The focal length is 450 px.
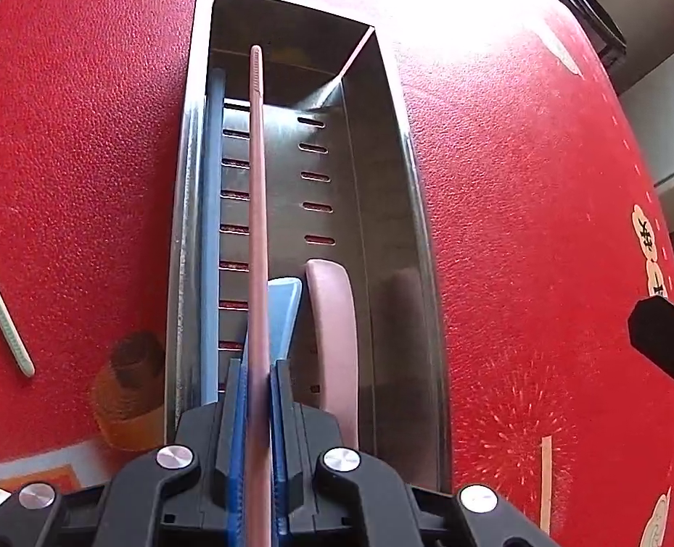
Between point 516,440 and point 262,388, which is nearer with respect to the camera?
point 262,388

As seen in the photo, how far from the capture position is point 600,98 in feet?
1.385

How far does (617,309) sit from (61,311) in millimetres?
354

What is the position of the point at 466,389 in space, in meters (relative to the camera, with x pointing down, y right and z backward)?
(0.056, 0.064, -0.206)

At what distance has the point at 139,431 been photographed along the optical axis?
0.452 ft

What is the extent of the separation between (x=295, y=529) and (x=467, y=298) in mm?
176

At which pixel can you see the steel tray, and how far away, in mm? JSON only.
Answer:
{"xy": [411, 181], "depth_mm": 174}

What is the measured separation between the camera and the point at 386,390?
175 mm

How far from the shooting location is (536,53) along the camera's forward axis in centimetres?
37.6

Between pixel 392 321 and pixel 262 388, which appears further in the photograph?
pixel 392 321

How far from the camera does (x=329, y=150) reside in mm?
212

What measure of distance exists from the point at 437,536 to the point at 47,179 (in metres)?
0.176

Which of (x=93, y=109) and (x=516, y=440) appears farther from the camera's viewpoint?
(x=516, y=440)

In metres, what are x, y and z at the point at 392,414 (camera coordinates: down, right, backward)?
(0.055, 0.023, -0.169)

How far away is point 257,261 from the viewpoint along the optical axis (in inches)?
5.38

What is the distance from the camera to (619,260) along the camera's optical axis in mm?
319

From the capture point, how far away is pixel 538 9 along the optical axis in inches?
17.18

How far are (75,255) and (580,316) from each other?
291 mm
